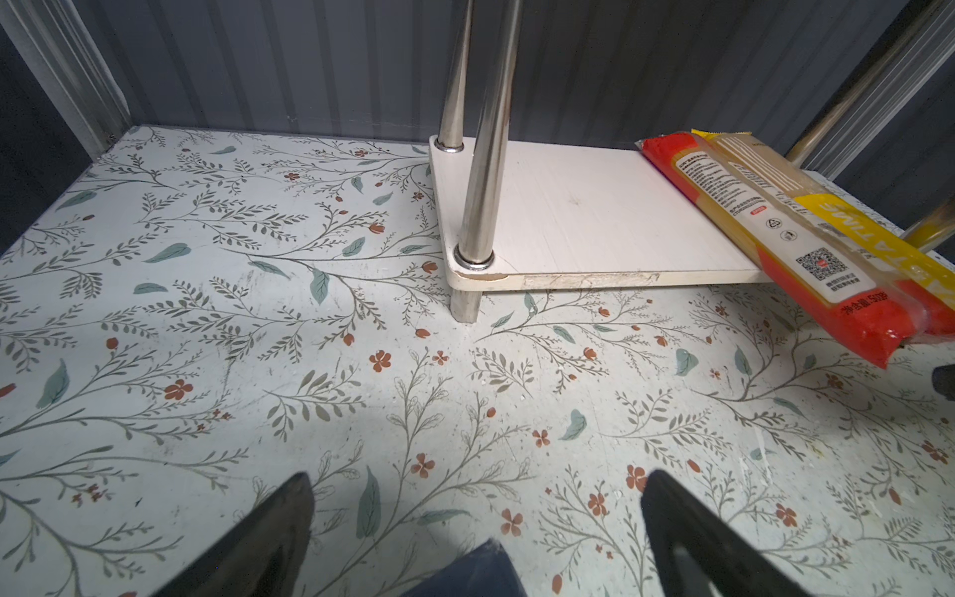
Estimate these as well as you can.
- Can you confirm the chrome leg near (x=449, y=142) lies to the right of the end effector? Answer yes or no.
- No
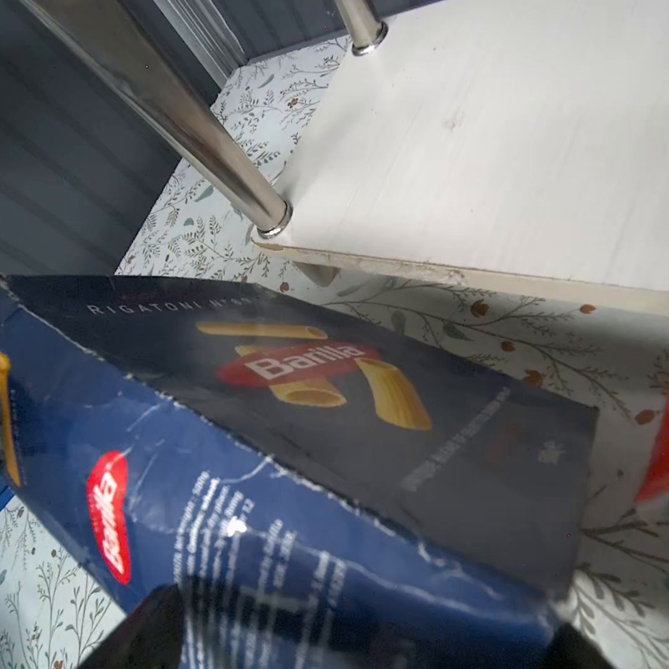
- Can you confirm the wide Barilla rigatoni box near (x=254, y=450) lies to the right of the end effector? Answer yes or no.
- No
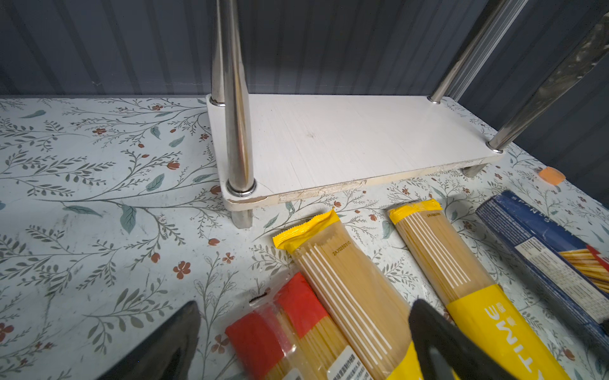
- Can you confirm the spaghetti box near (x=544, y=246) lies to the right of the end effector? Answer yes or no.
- Yes
